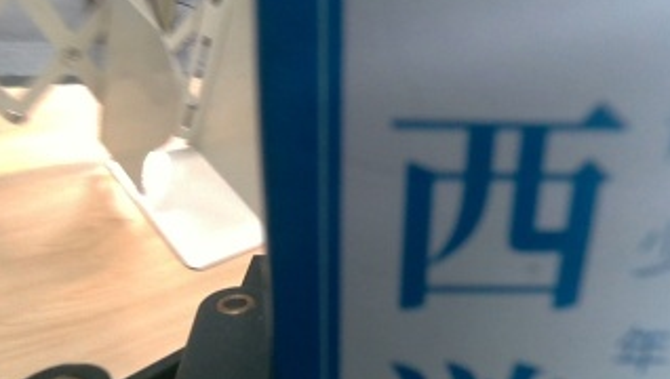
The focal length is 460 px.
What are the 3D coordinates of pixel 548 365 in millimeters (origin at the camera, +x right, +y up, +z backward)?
(23, -19, -48)

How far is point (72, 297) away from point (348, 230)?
304 mm

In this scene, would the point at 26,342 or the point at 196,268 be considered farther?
the point at 196,268

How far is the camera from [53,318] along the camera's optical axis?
0.274 meters

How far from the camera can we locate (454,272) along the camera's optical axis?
4.5 cm

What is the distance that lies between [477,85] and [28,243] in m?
0.348

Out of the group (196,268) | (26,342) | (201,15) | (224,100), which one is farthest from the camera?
(224,100)

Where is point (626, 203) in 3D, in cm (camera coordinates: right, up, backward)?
(2.8, -0.1, -4.3)

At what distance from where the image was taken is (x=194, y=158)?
0.438 metres

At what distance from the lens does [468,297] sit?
0.152 ft

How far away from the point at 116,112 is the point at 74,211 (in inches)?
3.17

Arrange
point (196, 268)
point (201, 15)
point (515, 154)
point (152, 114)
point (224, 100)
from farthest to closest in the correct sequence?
point (224, 100) → point (201, 15) → point (196, 268) → point (152, 114) → point (515, 154)

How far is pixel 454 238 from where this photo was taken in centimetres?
4.4

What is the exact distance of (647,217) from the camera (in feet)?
0.141

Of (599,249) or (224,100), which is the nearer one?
(599,249)

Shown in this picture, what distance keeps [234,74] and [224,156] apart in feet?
0.251

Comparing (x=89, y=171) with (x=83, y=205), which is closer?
(x=83, y=205)

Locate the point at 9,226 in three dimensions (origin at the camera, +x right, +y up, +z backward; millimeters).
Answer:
(-222, -25, -310)

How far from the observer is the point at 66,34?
311 mm

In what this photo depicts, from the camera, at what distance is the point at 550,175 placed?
42 millimetres

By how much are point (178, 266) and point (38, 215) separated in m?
0.103

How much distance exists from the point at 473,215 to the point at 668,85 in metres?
0.020

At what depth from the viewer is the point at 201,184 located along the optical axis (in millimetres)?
414
